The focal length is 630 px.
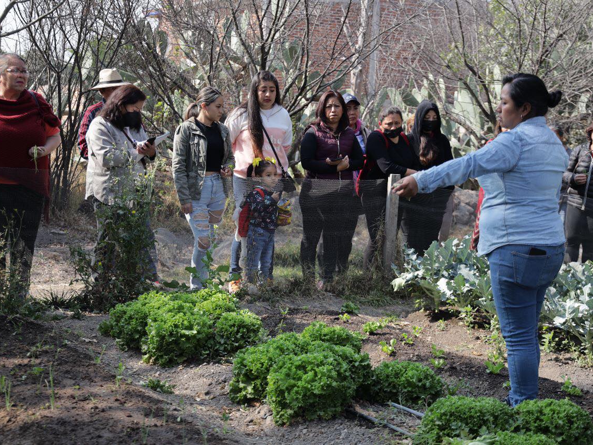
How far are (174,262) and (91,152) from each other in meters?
3.20

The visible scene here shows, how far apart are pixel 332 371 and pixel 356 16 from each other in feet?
28.2

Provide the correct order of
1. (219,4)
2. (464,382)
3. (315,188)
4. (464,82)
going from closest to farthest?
(464,382), (315,188), (219,4), (464,82)

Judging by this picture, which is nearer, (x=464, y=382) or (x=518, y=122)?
(x=518, y=122)

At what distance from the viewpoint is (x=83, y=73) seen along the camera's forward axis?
10.4 metres

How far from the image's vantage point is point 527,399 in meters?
3.72

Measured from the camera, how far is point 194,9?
29.3 feet

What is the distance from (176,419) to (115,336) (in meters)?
1.92

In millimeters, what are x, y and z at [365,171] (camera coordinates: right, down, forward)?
(825, -606, 7593)

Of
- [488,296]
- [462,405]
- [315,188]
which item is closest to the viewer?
[462,405]

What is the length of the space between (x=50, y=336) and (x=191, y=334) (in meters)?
1.08

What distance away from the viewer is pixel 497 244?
3774 millimetres

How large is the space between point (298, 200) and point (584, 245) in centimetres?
374

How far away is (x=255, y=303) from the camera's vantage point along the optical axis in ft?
21.8

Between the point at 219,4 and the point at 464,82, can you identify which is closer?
the point at 219,4

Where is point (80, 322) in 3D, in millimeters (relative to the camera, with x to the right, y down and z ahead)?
(-1950, 900, 5712)

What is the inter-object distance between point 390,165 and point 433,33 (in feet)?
16.6

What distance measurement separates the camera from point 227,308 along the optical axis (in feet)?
17.3

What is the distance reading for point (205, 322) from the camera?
4.88 meters

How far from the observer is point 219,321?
4.92m

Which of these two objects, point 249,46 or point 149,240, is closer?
point 149,240

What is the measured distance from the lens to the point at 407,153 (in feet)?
24.4

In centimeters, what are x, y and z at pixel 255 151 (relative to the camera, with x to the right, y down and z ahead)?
(-45, -78, 692)
